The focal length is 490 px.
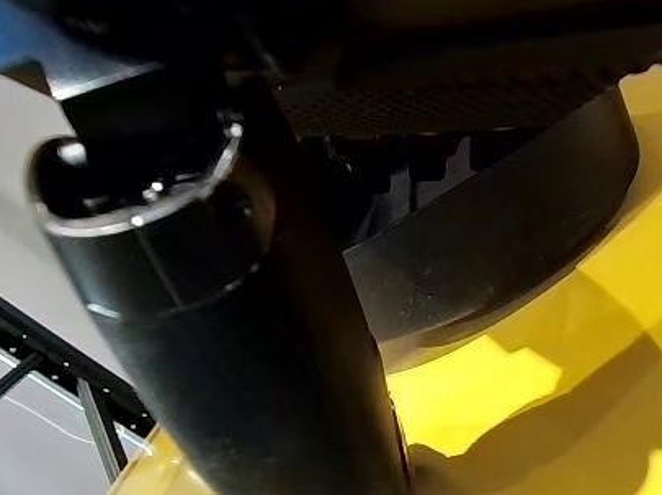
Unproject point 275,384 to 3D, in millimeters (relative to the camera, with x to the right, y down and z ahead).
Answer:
(-7, 17, 60)

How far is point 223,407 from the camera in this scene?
0.061 meters

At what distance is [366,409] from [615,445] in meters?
0.051

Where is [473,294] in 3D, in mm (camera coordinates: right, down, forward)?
(37, 12, 123)

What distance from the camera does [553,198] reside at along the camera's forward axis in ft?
0.398

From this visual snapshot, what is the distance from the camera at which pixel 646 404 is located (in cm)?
8.3

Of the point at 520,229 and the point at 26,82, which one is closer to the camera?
the point at 26,82

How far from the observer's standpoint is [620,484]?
0.248 feet

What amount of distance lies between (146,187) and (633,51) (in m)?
0.053

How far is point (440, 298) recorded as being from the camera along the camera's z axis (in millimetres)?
125

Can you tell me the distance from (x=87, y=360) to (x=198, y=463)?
2.531 ft

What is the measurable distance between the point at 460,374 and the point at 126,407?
676 mm

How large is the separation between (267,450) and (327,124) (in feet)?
0.145

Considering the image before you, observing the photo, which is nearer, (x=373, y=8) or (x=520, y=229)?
(x=373, y=8)

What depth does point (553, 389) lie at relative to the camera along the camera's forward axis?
0.322 feet

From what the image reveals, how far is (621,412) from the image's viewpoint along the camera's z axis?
0.277ft

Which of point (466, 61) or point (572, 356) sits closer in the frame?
point (466, 61)

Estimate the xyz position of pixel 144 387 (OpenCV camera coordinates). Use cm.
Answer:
(-2.3, 1.7, 6.2)

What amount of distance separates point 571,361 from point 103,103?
0.313ft

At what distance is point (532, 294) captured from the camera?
118 millimetres

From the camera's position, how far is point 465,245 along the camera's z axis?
0.122m
